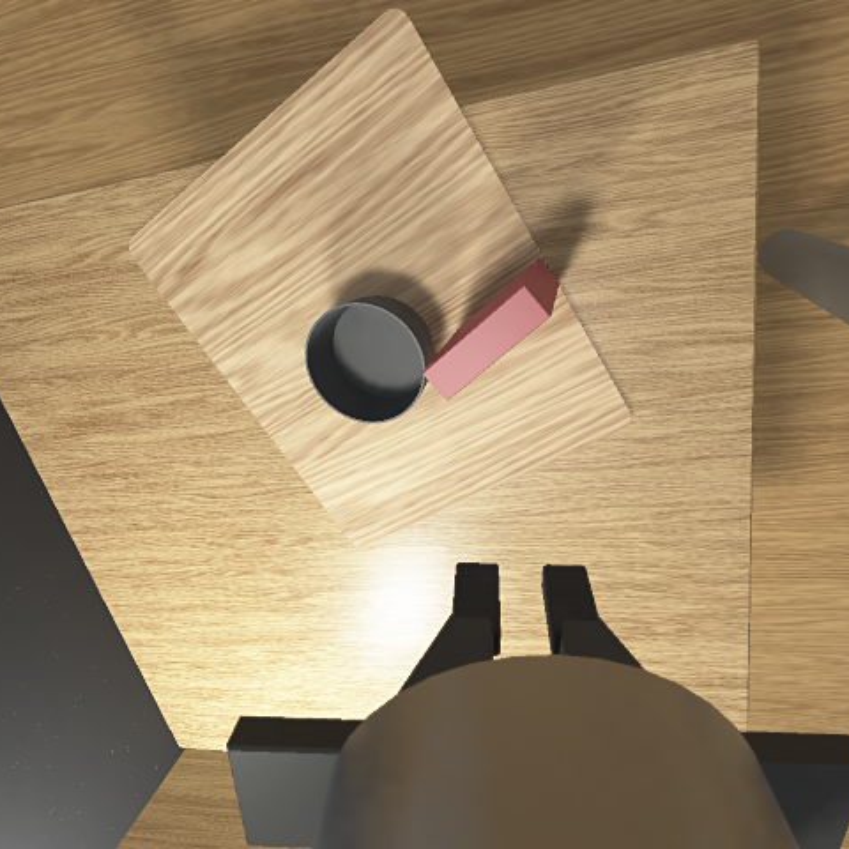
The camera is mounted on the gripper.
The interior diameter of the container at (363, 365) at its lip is 0.105m.
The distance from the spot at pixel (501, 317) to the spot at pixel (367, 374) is 0.209m.
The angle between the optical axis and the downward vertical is 29°.
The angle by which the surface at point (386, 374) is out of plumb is 90°.
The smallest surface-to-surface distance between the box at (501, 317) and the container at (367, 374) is 0.021m.
